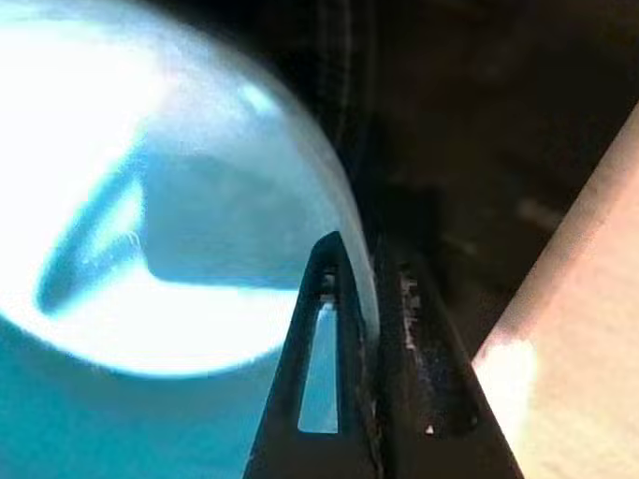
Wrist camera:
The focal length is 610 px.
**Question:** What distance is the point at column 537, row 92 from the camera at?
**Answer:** 5.9in

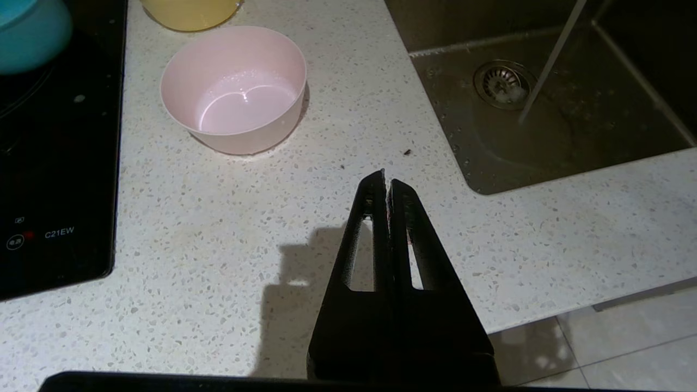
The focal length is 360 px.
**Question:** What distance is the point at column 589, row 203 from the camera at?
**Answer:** 11.4in

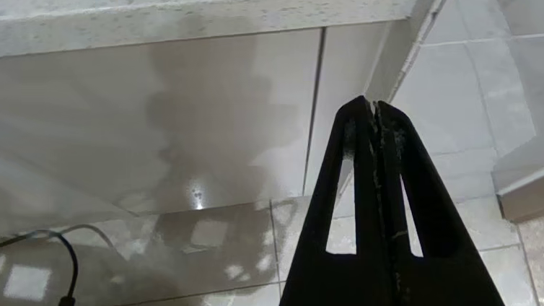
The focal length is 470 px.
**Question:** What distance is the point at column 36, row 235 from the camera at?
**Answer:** 45.3in

